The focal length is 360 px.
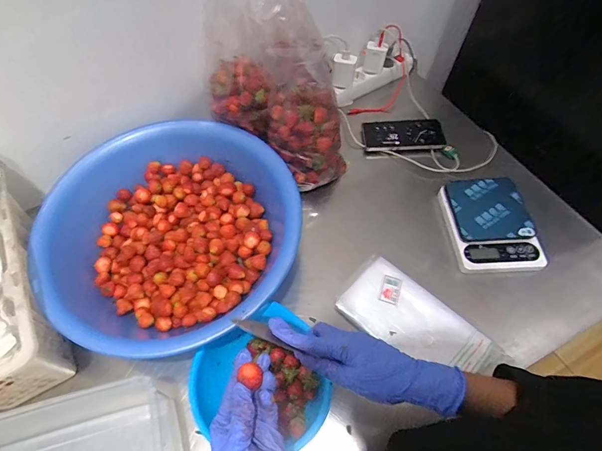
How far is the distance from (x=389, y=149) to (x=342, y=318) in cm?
38.1

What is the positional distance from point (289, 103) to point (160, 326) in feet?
1.384

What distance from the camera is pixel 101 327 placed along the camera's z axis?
0.507 m

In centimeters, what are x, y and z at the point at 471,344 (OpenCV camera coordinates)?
(25.3, 17.8, 56.0)

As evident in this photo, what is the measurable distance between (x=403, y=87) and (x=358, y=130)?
143 mm

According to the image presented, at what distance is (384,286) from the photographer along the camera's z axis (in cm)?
60.4

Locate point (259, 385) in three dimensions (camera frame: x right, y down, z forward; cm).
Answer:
(-3.6, 13.6, 30.6)

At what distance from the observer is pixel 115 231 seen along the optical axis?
2.089 feet

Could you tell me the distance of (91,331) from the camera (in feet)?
1.589

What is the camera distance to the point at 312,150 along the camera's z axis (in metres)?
0.629

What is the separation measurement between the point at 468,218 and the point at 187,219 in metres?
0.504

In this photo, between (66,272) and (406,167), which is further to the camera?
(406,167)

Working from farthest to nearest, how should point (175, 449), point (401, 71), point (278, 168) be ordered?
1. point (401, 71)
2. point (278, 168)
3. point (175, 449)

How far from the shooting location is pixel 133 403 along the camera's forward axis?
51.6 centimetres

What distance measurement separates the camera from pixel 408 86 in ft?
2.691

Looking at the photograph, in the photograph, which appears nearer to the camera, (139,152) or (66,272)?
(66,272)

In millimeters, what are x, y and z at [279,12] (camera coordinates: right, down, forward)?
(-35, -338, 573)

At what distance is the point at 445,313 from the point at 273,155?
1.235 feet

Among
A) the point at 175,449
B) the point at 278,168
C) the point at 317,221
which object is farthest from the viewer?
the point at 317,221

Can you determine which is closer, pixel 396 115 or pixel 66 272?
pixel 66 272

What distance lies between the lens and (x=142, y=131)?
0.637 meters

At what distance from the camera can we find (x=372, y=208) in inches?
28.84

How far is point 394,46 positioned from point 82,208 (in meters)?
0.711
